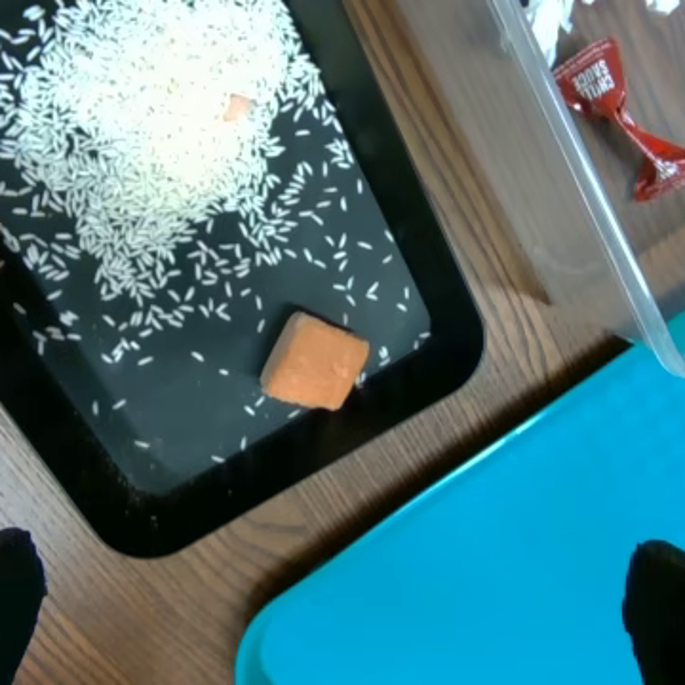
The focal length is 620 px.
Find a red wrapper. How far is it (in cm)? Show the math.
Pixel: (588, 77)
Endpoints: (582, 50), (678, 188)
Size in the image = √((678 - 582)² + (188 - 50)²) = 168 px
True size ≈ 8.1 cm
Depth = focal length × true size / size in the image = 620 × 8.1 / 168 = 29.9 cm
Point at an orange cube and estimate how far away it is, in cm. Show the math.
Pixel: (318, 358)
Endpoints: (274, 347), (353, 386)
Size in the image = √((353 - 274)² + (386 - 347)²) = 88 px
True size ≈ 3.9 cm
Depth = focal length × true size / size in the image = 620 × 3.9 / 88 = 27.5 cm
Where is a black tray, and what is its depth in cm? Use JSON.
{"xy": [162, 476], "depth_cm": 29.3}
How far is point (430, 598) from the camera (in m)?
0.34
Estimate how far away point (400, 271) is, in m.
0.30
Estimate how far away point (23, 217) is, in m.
0.26
